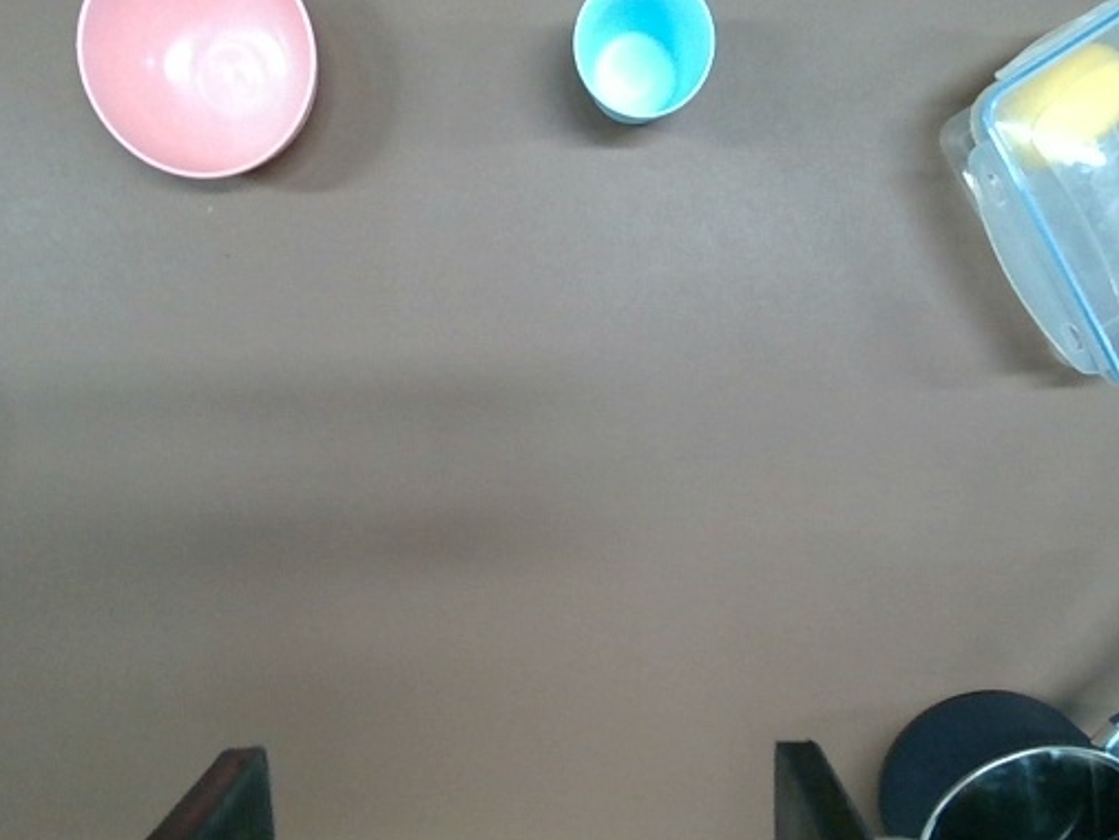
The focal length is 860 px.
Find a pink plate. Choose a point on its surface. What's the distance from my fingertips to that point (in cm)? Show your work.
Where the fingertips would meet: pixel (526, 754), depth ~ 16.4 cm
Pink plate: pixel (195, 43), depth ~ 51.4 cm
Ahead = object depth - fingertip depth = 51.4 - 16.4 = 35.0 cm
Right of the fingertips ~ -22.4 cm
Down from the fingertips ~ -30.3 cm
Straight-line distance = sqrt(ahead**2 + right**2 + down**2) = sqrt(35.0**2 + (-22.4)**2 + (-30.3)**2) = 51.4 cm
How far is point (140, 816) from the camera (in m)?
0.621
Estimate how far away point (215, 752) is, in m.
0.614
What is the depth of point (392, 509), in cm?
58.6
